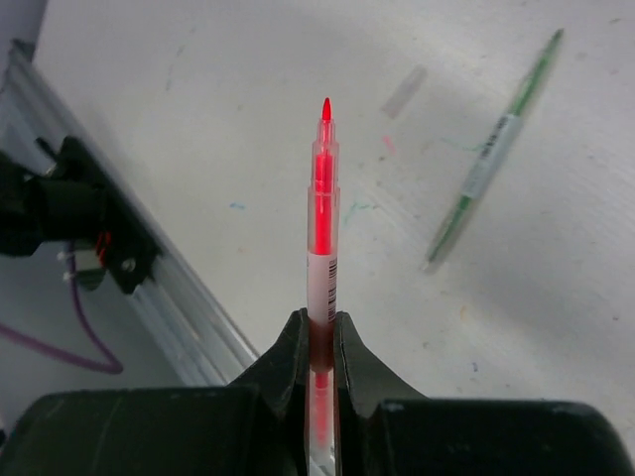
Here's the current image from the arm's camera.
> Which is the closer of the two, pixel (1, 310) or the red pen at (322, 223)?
The red pen at (322, 223) is closer to the camera.
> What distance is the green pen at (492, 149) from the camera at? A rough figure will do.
It's about 211 mm away.
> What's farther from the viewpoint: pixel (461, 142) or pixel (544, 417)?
It's pixel (461, 142).
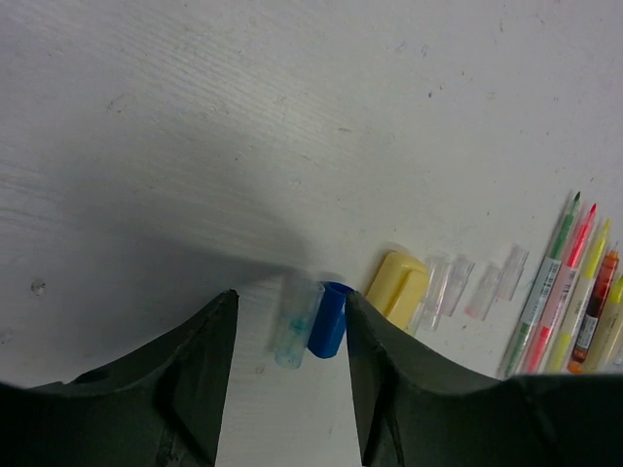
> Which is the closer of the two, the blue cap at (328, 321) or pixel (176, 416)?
Pixel (176, 416) is closer to the camera.
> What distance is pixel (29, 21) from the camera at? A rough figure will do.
It's about 97 mm away.
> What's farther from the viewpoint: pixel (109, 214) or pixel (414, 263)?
It's pixel (414, 263).
